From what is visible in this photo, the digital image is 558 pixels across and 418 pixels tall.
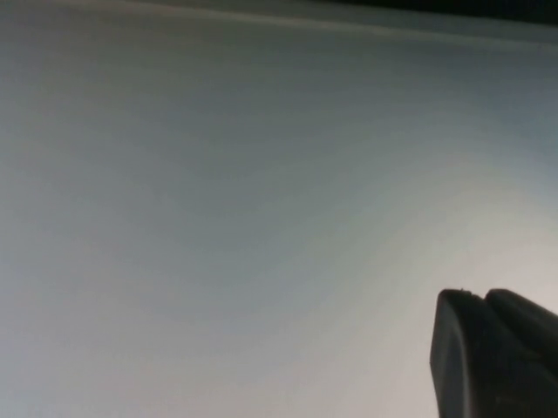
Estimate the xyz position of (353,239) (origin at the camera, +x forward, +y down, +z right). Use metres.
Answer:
(0.467, 0.023, 0.064)

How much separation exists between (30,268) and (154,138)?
0.158 metres

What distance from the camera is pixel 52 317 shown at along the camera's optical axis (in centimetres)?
43.1

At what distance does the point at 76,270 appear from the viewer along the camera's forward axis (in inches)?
17.56

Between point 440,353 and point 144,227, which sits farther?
point 144,227

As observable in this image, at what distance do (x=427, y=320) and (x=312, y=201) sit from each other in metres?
0.142

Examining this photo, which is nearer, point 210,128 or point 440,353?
point 440,353

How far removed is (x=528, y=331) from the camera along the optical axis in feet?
0.312

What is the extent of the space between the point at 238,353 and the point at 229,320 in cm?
2.7

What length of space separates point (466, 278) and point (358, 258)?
9.2cm

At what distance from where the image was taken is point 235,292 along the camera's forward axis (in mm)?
442

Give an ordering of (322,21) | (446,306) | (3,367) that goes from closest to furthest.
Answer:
(446,306)
(3,367)
(322,21)

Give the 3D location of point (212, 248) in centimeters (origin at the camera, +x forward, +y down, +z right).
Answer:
(45.7, 3.0, -5.9)

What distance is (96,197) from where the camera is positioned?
1.550 ft

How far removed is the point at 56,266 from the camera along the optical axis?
17.59 inches

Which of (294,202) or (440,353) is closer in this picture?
(440,353)

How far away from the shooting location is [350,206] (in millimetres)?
480

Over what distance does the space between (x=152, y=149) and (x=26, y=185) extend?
11.3 cm

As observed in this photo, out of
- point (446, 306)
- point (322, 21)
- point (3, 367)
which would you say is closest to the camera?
point (446, 306)

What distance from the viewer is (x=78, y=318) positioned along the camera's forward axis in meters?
0.431

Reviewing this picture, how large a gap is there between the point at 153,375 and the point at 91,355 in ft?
0.172

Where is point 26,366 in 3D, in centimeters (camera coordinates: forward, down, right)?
(41.6, 11.8, -19.7)

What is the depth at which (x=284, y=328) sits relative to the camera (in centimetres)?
43.2
